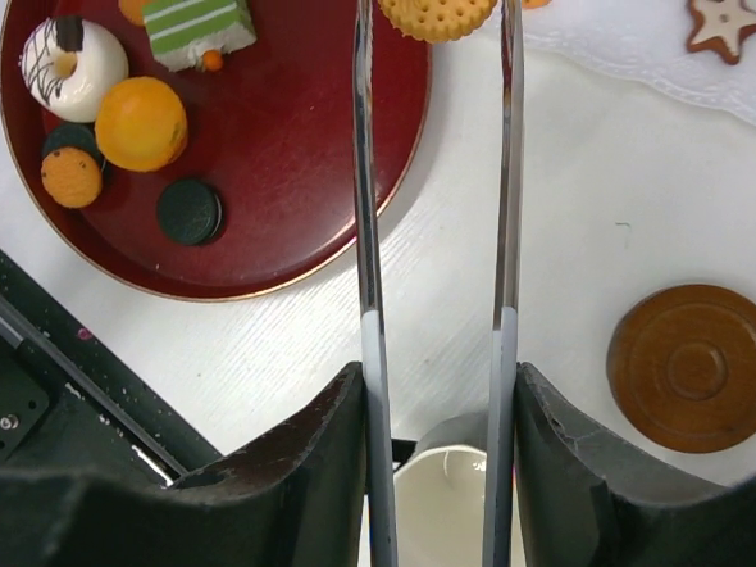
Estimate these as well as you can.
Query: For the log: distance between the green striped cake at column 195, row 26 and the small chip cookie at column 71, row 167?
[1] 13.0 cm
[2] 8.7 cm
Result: 1
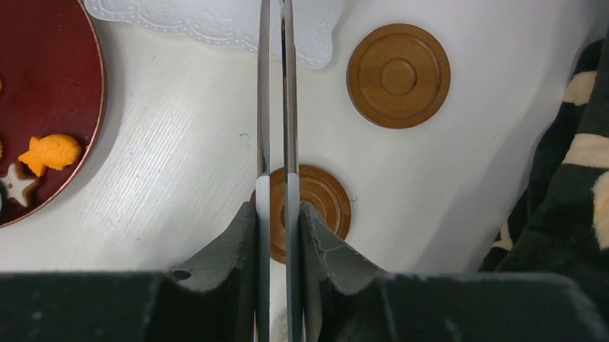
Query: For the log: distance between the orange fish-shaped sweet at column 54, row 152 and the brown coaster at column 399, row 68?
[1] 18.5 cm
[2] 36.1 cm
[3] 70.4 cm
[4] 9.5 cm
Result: 2
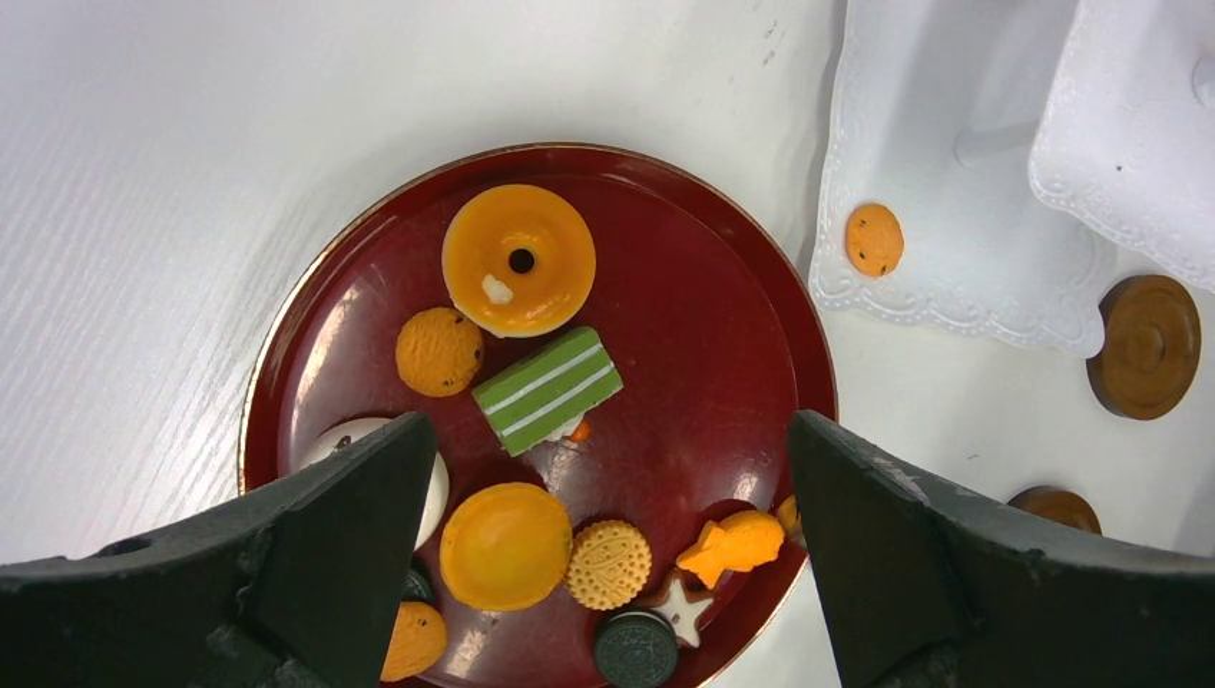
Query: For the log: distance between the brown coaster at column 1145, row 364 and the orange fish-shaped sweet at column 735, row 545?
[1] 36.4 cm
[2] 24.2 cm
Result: 1
